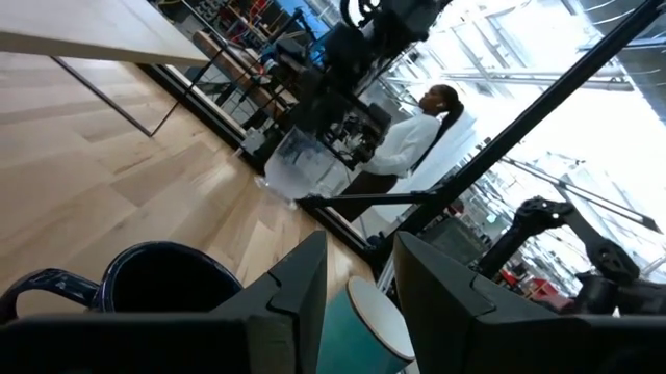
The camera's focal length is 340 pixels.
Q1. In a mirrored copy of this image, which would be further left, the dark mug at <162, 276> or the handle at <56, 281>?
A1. the dark mug

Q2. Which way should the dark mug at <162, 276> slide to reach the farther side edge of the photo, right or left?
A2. right

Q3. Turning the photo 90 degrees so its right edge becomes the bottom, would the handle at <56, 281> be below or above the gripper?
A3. above

